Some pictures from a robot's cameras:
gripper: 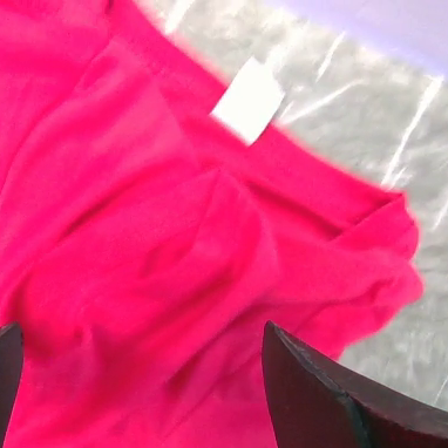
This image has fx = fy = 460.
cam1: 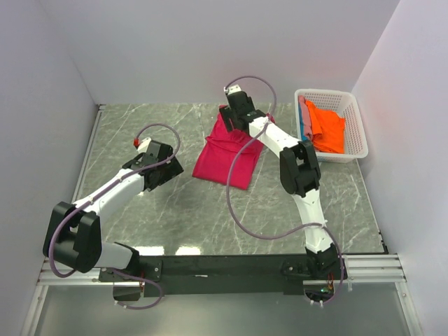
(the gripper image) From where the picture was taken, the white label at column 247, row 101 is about 24 cm away.
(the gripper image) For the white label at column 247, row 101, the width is 3 cm.
